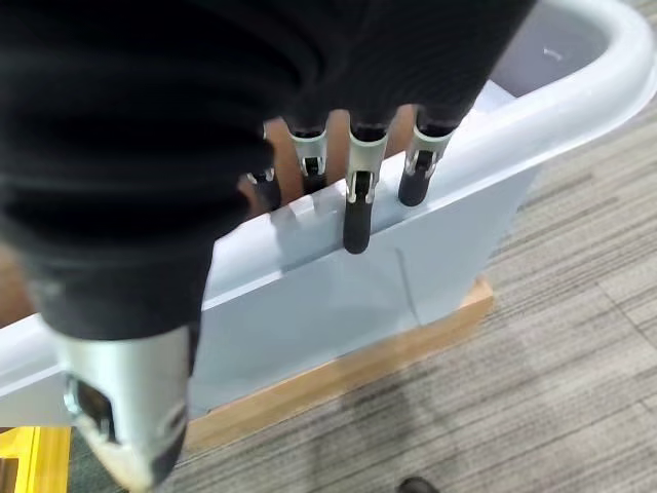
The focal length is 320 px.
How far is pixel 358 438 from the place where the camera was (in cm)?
54.0

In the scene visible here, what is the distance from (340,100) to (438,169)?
105 millimetres

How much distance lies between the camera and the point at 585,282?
0.599 metres

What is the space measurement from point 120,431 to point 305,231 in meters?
0.102

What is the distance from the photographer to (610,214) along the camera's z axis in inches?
25.73

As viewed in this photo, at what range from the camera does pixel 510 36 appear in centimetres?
6.6

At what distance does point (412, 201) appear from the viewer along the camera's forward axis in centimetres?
14.5

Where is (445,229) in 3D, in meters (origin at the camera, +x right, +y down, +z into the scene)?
(0.084, -0.021, 0.207)

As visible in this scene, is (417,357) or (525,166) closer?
(525,166)

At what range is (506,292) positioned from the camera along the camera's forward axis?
0.614m

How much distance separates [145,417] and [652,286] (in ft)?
2.667

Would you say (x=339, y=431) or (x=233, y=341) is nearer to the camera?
(x=233, y=341)

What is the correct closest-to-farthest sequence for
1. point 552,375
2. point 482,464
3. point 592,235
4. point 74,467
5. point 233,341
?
point 233,341 < point 482,464 < point 552,375 < point 74,467 < point 592,235

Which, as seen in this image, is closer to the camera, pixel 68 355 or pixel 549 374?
pixel 68 355

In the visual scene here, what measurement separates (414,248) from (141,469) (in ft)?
0.590

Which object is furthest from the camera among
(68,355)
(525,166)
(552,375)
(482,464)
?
(552,375)

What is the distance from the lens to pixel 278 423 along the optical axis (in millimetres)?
577

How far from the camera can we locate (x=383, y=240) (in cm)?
19.0

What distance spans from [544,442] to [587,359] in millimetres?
158

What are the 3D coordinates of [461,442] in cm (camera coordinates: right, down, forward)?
(23.5, 28.5, 51.5)

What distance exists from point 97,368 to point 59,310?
0.63 inches

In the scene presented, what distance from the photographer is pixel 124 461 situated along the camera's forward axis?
0.281 feet

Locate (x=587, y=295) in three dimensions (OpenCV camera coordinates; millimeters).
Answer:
(498, 60, 588)
